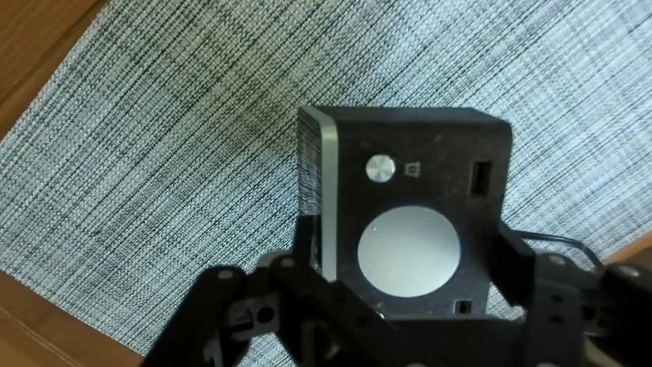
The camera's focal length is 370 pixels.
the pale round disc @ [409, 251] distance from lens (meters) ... 0.14
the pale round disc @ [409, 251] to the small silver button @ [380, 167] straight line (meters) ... 0.04
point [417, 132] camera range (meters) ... 0.13
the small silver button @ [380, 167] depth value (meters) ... 0.14
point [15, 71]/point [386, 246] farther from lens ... point [15, 71]
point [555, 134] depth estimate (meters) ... 0.23
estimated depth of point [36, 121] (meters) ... 0.21
